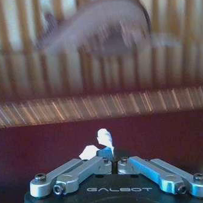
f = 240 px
the surface at (34, 6) distance from viewpoint ... 2.23 m
depth at the surface at (201, 9) ... 2.40 m
the surface at (170, 18) → the surface at (34, 6) length ... 1.36 m
the surface at (32, 18) distance to camera ... 2.27 m
depth at the surface at (201, 28) ... 2.48 m
d(the surface at (32, 18), the surface at (201, 9)) ... 1.70 m
distance from the surface at (201, 28) to the surface at (177, 17) ... 0.29 m
range to the surface at (17, 11) ... 2.23 m
